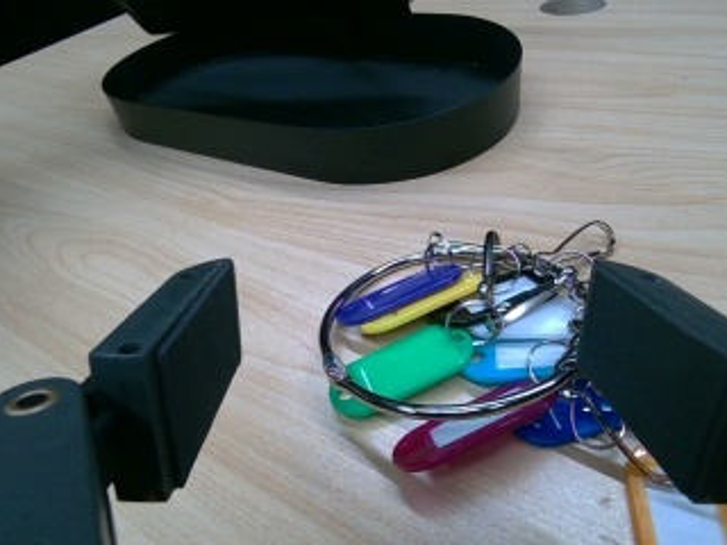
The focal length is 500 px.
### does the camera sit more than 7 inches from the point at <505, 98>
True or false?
true

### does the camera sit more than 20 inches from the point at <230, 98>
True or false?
false

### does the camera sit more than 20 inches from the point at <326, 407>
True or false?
false

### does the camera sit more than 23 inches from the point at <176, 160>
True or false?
false

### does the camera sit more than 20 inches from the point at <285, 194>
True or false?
false

